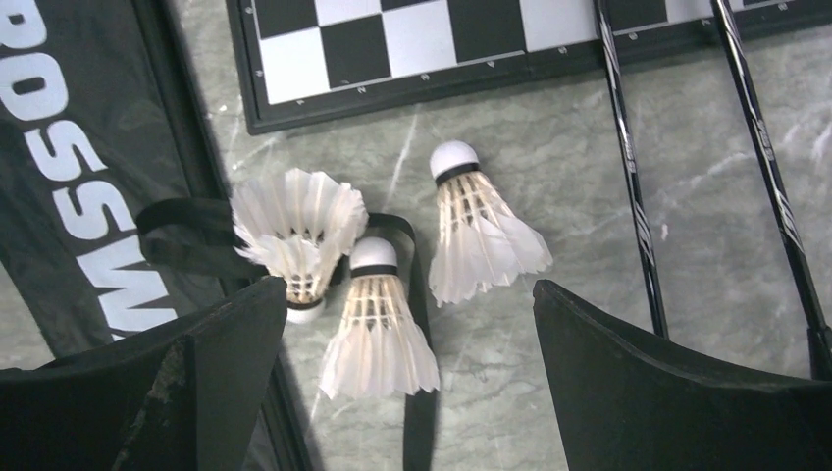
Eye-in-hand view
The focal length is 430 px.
> If this photo were mirrored side-to-side, on which side of centre would the rackets seen at (628, 177) be: right or left?
Left.
> Which sideways error, right or left from the camera's view, does the gripper have when the rackets seen at (628, 177) is the reference?
Left.
